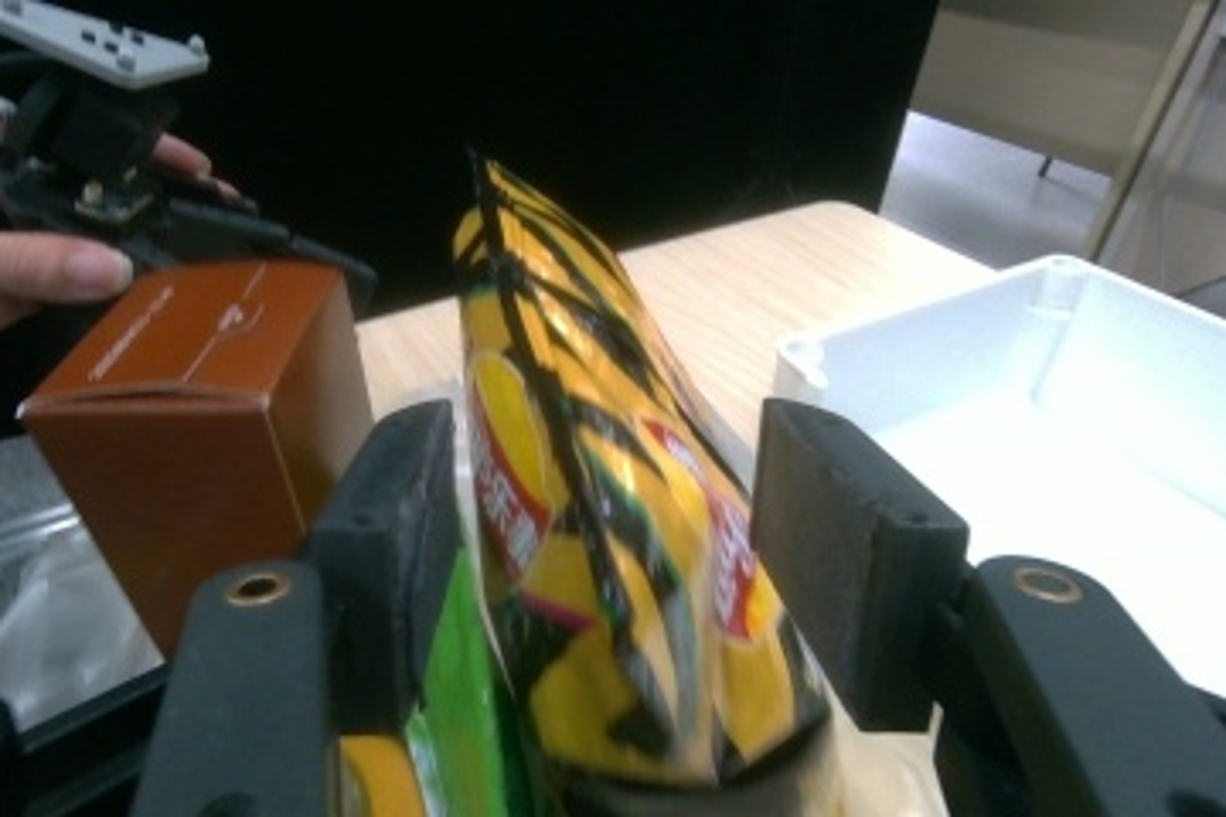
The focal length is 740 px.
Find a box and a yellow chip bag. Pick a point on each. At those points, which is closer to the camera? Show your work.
Box: pixel (199, 417), depth ≈ 13.8 cm
Yellow chip bag: pixel (665, 679), depth ≈ 10.0 cm
Comparison: 10.0 < 13.8
Closer: yellow chip bag
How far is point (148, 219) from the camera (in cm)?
27.8
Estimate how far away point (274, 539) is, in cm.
15.8
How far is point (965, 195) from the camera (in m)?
2.155
